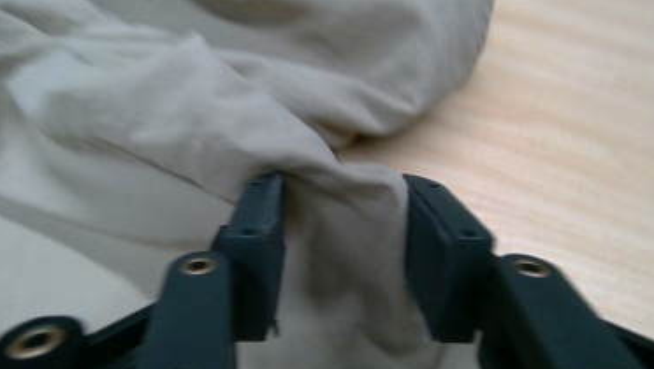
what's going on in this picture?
a dark robot gripper has its two fingers on either side of a fold of greyish fabric, which is lying on a light wood-grain surface.
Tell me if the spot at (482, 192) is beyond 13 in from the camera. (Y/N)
N
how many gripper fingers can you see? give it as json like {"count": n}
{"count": 2}
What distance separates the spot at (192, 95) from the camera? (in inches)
About 5.2 in from the camera.
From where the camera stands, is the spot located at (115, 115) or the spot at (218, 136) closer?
The spot at (218, 136), I think.
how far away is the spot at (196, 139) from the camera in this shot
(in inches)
Around 4.8 in.
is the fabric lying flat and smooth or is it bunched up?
it's bunched up, with folds and creases.
